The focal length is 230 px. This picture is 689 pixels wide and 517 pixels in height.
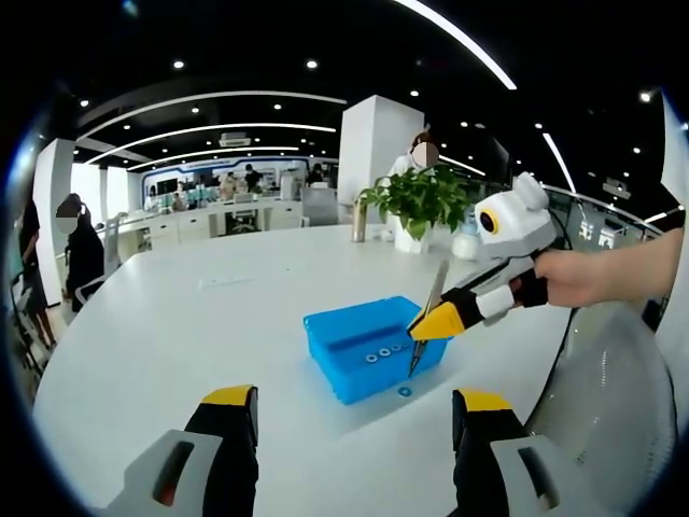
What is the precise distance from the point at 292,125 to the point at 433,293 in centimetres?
507.7

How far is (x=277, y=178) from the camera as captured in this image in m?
4.607

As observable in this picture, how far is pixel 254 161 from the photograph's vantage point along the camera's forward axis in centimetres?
430.3

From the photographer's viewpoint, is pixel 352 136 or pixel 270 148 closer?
pixel 352 136

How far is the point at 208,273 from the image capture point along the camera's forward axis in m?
0.534

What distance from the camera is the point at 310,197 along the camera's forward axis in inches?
101.18

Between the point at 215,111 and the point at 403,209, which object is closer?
the point at 403,209

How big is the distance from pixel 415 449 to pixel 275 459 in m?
0.136

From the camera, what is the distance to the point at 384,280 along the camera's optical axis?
1.841ft

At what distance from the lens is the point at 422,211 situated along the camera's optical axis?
0.690m

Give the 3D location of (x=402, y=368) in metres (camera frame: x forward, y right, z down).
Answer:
(0.246, 0.051, 0.104)

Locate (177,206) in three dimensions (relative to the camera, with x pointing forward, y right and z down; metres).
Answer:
(3.769, -4.152, -1.680)

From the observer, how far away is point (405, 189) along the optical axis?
70.3cm

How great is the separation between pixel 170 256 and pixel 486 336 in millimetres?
1014

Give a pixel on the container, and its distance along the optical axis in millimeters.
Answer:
[370, 380], 224 millimeters

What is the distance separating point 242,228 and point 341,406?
14.428ft

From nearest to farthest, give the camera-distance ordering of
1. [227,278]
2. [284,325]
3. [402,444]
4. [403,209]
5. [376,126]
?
1. [402,444]
2. [284,325]
3. [227,278]
4. [403,209]
5. [376,126]

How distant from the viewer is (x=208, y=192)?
13.570 feet
